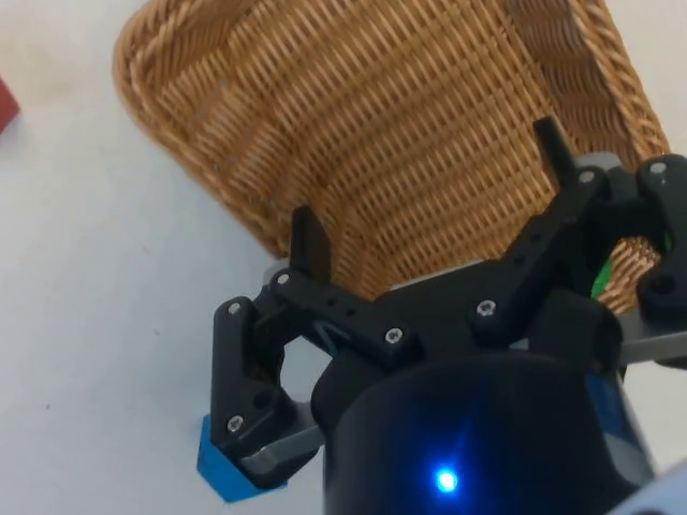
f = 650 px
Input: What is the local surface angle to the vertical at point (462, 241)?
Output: 90°
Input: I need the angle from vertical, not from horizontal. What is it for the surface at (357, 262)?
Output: 22°
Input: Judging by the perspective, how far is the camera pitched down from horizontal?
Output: 53°
